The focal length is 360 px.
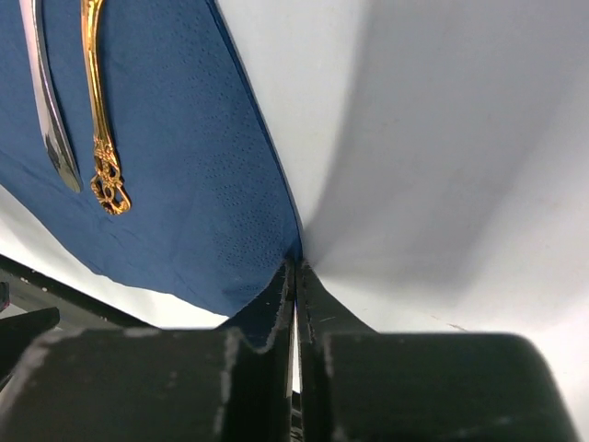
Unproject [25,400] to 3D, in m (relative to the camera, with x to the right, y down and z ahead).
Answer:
(-0.023, 0.015, 0.031)

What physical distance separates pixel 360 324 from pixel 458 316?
2.63 inches

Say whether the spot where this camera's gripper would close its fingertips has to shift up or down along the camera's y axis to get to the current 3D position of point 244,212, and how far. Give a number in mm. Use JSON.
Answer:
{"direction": "up", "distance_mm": 21}

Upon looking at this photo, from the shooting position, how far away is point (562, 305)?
107mm

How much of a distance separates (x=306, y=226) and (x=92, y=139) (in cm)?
8.8

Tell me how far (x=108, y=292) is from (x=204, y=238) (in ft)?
0.589

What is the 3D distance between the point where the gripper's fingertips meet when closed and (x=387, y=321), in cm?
4.5

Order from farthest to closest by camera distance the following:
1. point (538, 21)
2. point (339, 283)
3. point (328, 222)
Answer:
point (339, 283), point (328, 222), point (538, 21)

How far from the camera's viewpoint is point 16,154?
0.173 meters

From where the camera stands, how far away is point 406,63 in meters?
0.077

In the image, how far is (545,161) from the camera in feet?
0.262

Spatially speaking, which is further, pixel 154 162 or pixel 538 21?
pixel 154 162

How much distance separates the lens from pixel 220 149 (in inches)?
4.40

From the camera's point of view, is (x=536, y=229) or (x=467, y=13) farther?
(x=536, y=229)

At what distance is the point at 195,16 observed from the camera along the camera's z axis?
8.6 cm

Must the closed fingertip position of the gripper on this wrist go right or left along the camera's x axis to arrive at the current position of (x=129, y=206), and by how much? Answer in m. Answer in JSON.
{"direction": "left", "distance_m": 0.073}

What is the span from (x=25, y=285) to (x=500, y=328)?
0.429m

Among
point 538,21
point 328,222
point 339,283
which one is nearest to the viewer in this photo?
point 538,21

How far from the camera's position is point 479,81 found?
7.4 cm

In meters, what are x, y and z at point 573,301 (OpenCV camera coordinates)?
(0.081, 0.023, 0.104)

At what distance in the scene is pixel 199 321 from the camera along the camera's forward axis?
238 mm

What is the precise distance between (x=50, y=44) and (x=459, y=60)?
0.120 m

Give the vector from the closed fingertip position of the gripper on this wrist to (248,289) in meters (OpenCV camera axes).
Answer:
(-0.022, 0.014, 0.018)

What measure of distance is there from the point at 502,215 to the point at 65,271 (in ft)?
1.033

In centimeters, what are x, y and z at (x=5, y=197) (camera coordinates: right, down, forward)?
(-18.4, -1.6, 22.3)

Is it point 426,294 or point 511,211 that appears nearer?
point 511,211

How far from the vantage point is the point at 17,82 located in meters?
0.133
